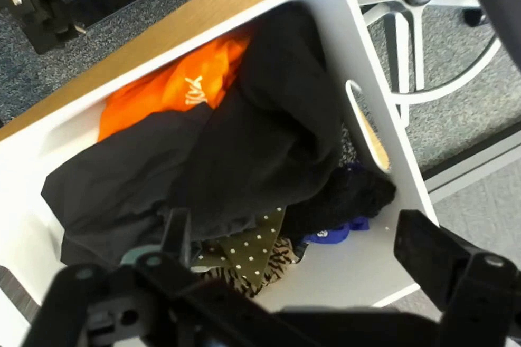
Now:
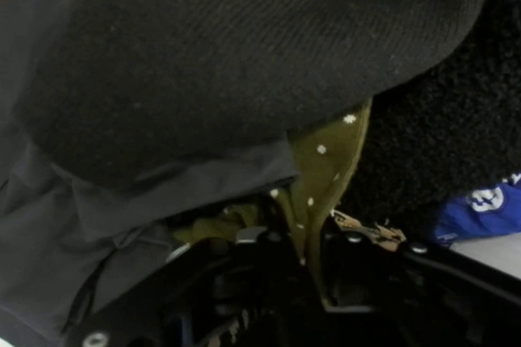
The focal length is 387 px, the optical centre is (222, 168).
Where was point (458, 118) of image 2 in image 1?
[314, 213]
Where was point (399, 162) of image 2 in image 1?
[293, 221]
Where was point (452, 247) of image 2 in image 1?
[308, 246]
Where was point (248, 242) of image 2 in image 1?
on the gripper
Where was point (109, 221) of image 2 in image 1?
[188, 240]
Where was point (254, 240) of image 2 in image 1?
on the gripper
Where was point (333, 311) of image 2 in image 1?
on the gripper
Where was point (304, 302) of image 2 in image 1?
on the gripper
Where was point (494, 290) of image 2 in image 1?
on the gripper
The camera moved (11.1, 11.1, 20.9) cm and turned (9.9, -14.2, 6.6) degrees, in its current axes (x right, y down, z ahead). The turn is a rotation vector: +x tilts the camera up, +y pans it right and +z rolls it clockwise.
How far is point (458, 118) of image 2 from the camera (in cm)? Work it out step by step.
Match in image 1: (314, 213)
Lens distortion: small
Without the rotation = (314, 213) rotated by (-9.9, 14.2, -6.6) degrees = (439, 273)
Shift in y = 273 - 118 = 155 px
Pixels from centre = 273 - 168 = 105 px
Depth = (focal length * move down - pixels from centre * move ahead) / shift = (387 * 11.1 - 105 * 20.9) / 155 = (4295.7 - 2194.5) / 155 = 2101.2 / 155 = 13.6 cm
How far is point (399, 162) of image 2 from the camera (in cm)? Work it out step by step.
Match in image 1: (293, 221)
Lens distortion: small
Without the rotation = (293, 221) rotated by (-9.9, 14.2, -6.6) degrees = (415, 284)
Shift in y = 284 - 162 = 122 px
Pixels from centre = 284 - 168 = 116 px
Depth = (focal length * move down - pixels from centre * move ahead) / shift = (387 * 11.1 - 116 * 20.9) / 122 = (4295.7 - 2424.4) / 122 = 1871.3 / 122 = 15.3 cm
